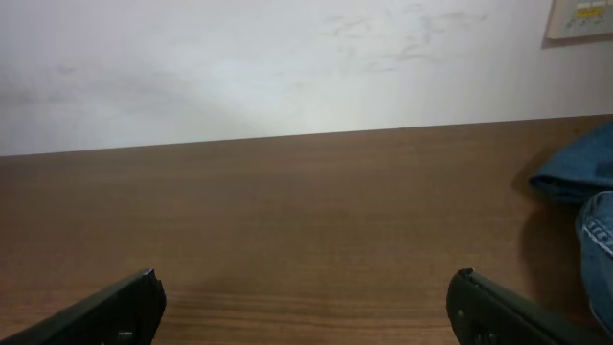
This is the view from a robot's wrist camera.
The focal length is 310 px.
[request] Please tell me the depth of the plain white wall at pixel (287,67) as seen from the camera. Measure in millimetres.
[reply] 570
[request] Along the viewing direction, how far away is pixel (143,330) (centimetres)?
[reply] 8.7
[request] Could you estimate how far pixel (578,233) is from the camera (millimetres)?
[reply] 275
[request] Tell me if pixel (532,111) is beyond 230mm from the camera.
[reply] Yes.
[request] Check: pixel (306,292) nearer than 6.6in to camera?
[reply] No.
